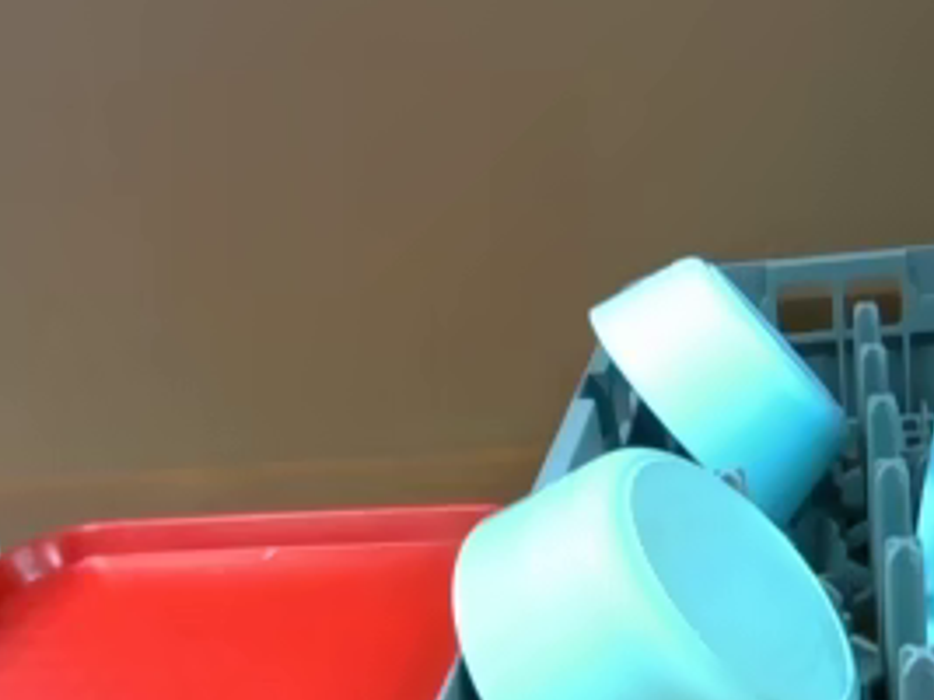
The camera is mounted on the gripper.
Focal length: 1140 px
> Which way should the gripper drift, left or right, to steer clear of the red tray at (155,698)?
right
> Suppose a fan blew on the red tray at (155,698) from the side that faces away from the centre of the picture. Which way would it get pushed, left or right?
right
